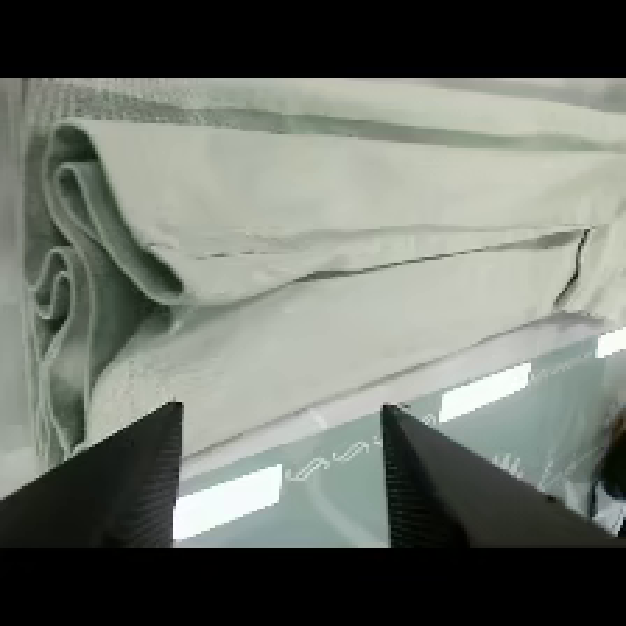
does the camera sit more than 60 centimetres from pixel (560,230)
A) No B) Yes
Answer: A
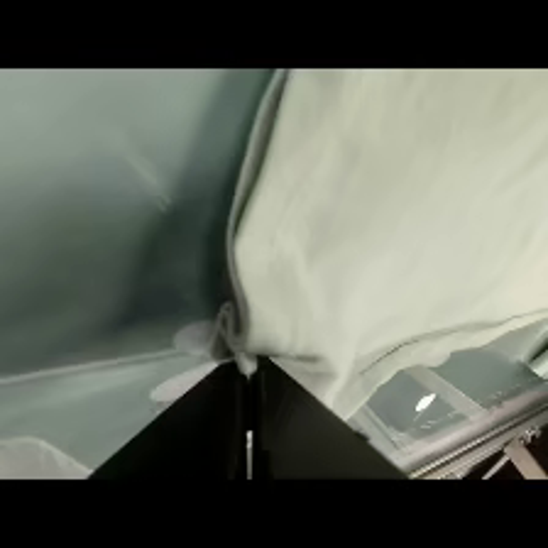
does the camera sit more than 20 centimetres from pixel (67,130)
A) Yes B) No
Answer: B
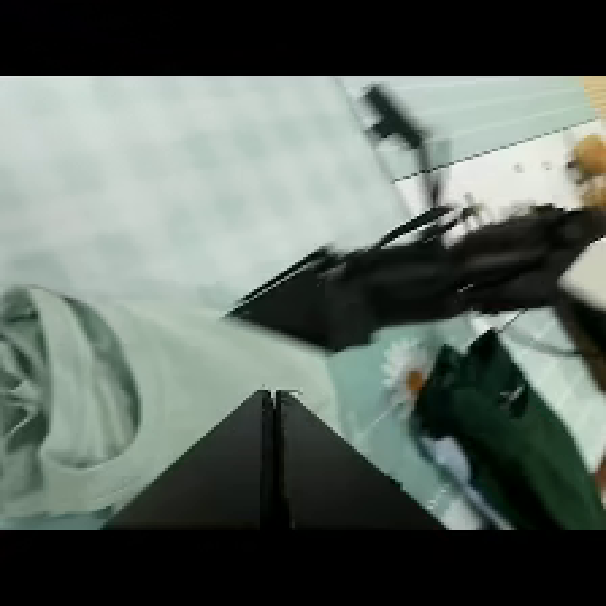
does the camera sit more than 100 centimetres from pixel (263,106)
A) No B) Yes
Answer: A
